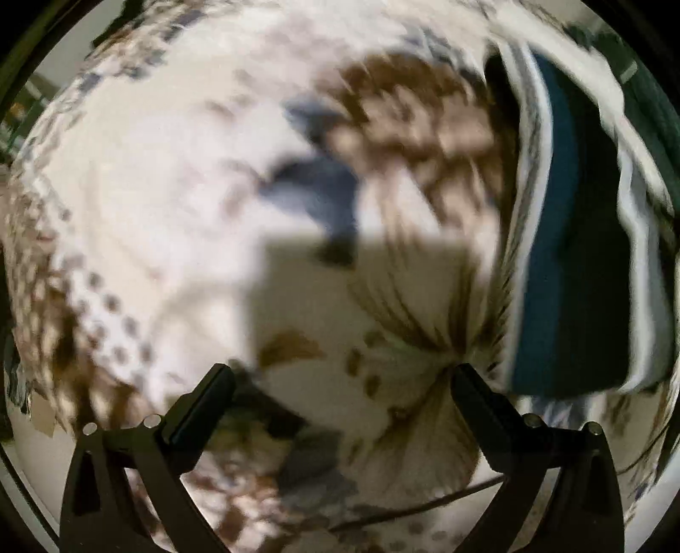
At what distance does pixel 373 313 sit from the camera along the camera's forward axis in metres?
0.099

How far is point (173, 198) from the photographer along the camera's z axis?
0.287ft

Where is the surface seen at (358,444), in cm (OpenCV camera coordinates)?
(0.7, 6.6, 9.5)

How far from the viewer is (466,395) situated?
3.23 inches

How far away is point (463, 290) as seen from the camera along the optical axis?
102mm

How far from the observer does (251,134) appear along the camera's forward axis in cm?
9.2

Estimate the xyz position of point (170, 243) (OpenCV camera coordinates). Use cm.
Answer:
(-7.0, -1.8, 8.8)

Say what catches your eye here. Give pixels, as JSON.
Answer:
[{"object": "folded teal-and-white garment", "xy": [570, 238]}]

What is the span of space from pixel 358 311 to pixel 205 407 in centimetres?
6.6

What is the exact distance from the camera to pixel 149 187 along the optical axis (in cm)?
8.6

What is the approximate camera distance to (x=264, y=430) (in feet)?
0.301

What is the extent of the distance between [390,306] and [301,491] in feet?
0.298

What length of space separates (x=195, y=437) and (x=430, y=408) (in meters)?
0.091

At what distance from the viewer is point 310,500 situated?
8.7 centimetres

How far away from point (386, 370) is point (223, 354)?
0.065 metres
